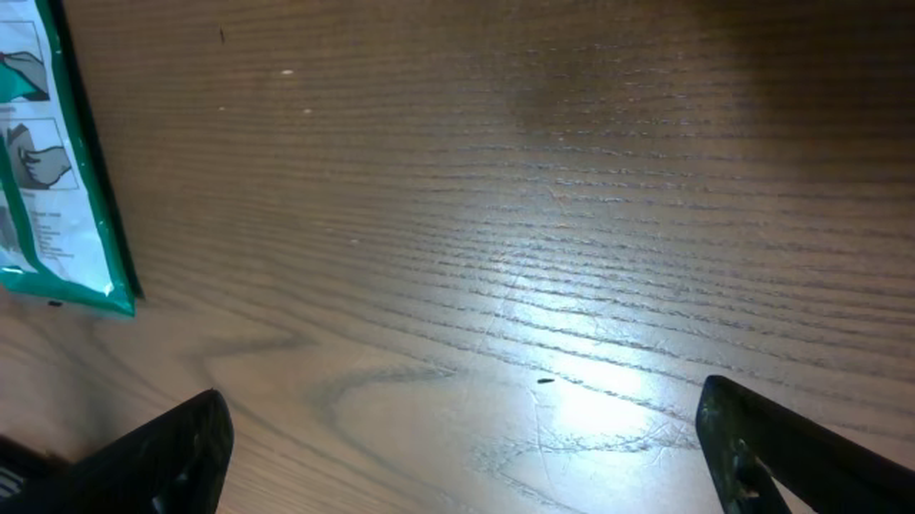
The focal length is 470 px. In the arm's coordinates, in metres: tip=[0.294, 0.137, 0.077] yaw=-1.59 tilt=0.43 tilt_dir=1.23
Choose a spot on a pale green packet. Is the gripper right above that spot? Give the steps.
Pale green packet: at (62, 263)
Where the gripper would land: (551, 284)
Offset right in the image ≈ -0.297 m
Offset up in the image ≈ -0.029 m, ignoring height (the point only appears above the landing spot because of the viewpoint)
Image right, in the arm's axes = (cos(yaw), sin(yaw)) = (cos(-1.59), sin(-1.59)) = (-0.019, -1.000)
Image up, in the arm's axes = (-sin(yaw), cos(yaw)) = (1.000, -0.019)
Move = offset right × image right + offset up × image up = -0.297 × (-0.019, -1.000) + (-0.029) × (1.000, -0.019) = (-0.023, 0.298) m
Goal = tip + move = (0.294, 0.137) + (-0.023, 0.298) = (0.271, 0.435) m
Distance to move = √((-0.023)² + 0.298²) = 0.299 m
Lined up (within 0.02 m)? 0.299 ≥ 0.02, so no
